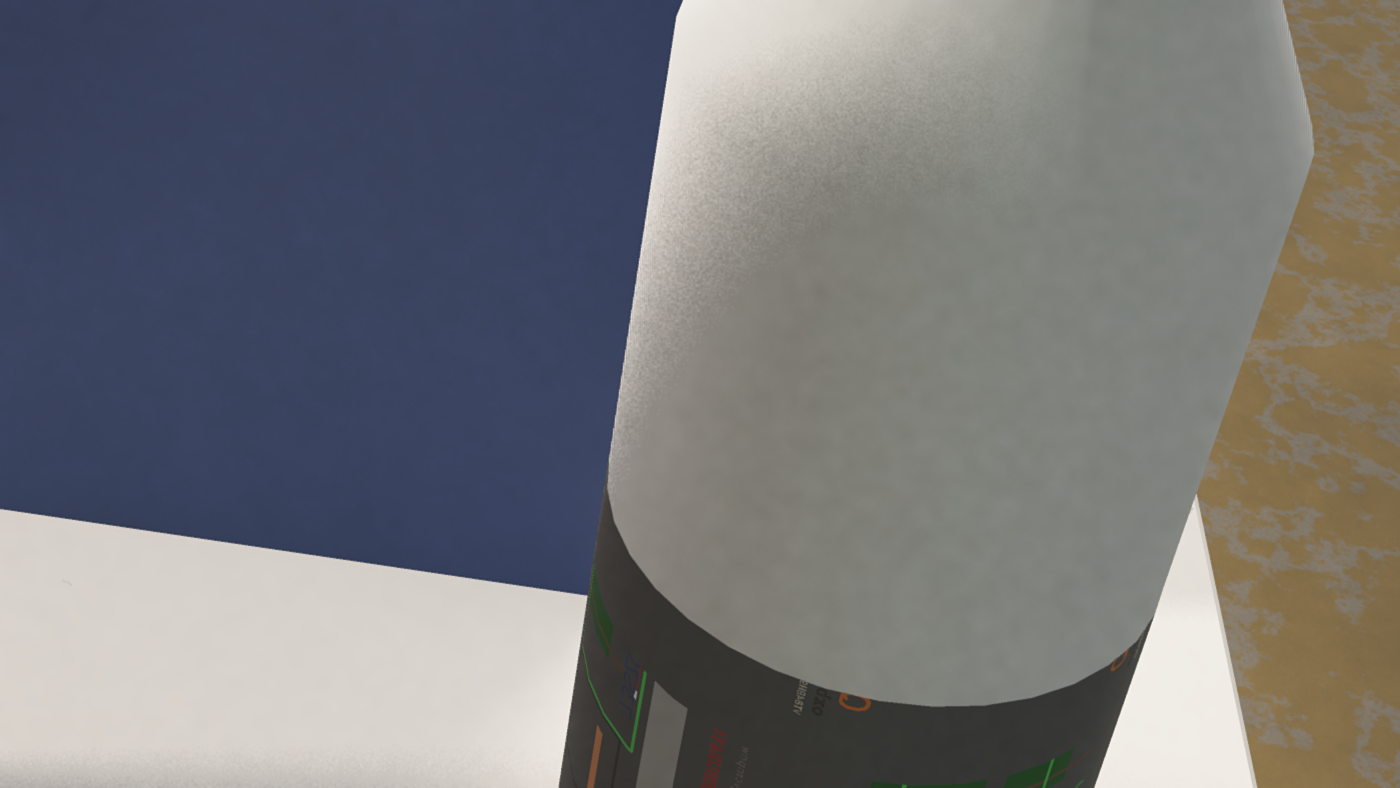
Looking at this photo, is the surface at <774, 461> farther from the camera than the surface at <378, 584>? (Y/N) N.
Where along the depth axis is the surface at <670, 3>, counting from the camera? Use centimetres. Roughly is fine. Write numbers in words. Forty-seven centimetres.
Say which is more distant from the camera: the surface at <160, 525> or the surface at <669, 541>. The surface at <160, 525>.
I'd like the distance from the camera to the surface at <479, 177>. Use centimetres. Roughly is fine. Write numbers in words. Fifty centimetres.
